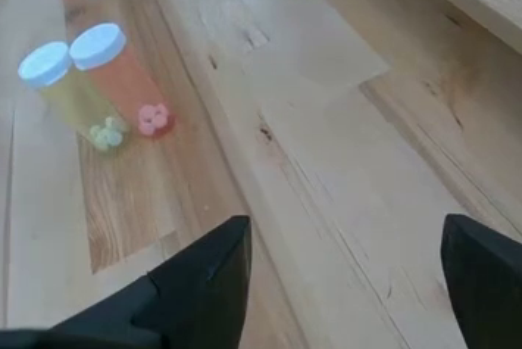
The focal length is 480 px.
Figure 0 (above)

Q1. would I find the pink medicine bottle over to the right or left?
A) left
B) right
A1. A

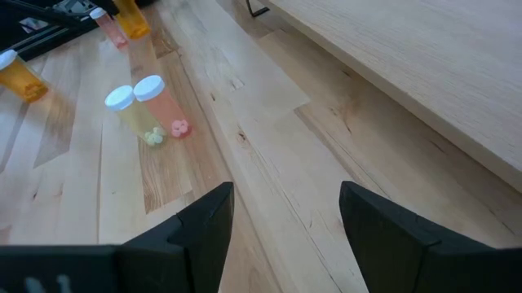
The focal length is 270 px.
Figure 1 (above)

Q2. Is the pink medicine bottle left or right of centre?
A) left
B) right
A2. A

